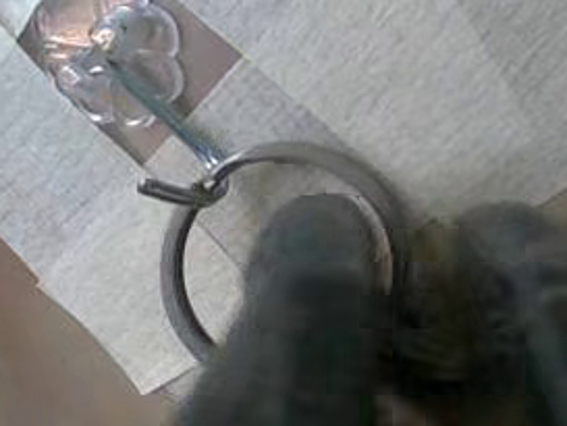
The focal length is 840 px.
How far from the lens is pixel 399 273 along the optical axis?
121mm

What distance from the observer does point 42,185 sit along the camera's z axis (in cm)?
14.1

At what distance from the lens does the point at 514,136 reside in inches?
4.04

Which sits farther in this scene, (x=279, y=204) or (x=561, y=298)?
(x=279, y=204)

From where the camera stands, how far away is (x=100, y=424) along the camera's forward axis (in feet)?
0.522

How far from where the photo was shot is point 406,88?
10.7 cm

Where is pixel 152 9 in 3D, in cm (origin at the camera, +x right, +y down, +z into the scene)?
(-1.8, -2.8, 11.9)

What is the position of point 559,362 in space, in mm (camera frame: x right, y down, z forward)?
(25, 14, 74)

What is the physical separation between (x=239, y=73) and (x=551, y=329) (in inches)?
2.27

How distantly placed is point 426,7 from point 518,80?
1.4 centimetres

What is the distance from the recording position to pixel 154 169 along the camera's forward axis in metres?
0.130

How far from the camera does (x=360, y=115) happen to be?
0.111 metres

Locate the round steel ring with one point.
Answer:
(175,279)

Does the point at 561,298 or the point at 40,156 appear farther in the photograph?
the point at 40,156

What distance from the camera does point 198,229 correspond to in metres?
0.131

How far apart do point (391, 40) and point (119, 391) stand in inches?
3.28

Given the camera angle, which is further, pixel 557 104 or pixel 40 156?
pixel 40 156
